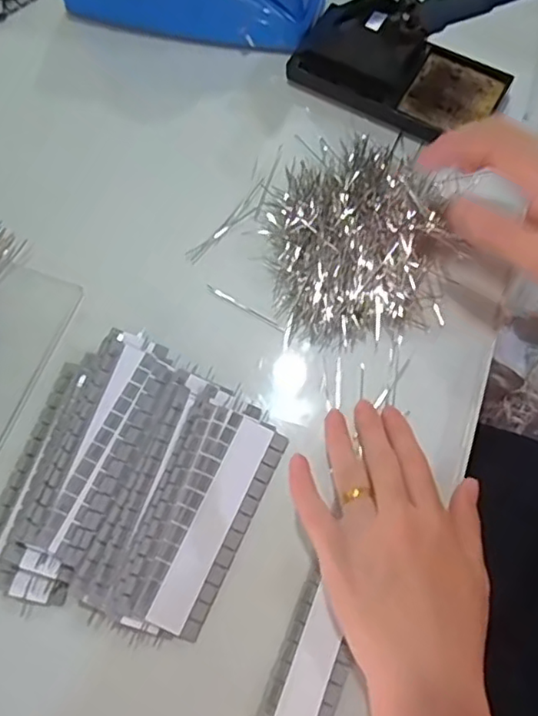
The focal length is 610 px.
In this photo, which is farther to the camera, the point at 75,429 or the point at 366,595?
the point at 75,429

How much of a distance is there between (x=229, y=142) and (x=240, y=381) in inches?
7.73

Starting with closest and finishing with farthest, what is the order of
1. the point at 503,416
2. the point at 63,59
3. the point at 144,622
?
the point at 144,622
the point at 63,59
the point at 503,416

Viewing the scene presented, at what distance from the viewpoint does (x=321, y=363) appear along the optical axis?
1.330ft

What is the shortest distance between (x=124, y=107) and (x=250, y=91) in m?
0.103

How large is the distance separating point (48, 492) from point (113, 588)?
0.216 ft

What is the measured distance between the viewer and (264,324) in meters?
0.416

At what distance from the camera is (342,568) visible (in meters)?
0.320

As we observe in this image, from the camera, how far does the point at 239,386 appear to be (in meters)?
0.401

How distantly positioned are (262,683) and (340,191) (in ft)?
1.039

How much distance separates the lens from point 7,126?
486mm

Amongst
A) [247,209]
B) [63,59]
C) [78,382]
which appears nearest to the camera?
[78,382]

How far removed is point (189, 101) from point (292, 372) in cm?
24.3

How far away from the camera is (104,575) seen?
14.22 inches

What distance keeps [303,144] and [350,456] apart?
0.241m

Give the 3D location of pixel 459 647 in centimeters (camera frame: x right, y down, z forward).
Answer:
(9.2, 13.8, 30.1)

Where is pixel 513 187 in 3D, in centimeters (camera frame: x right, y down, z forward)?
(14.2, -9.9, 34.5)

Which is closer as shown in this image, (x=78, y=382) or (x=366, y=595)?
(x=366, y=595)

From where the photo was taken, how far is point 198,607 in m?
0.364

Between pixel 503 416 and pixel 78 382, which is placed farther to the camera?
pixel 503 416

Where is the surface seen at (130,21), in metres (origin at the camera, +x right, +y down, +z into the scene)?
(-0.116, -0.281, 0.501)

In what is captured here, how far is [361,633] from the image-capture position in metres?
0.304

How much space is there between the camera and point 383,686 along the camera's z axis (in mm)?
290
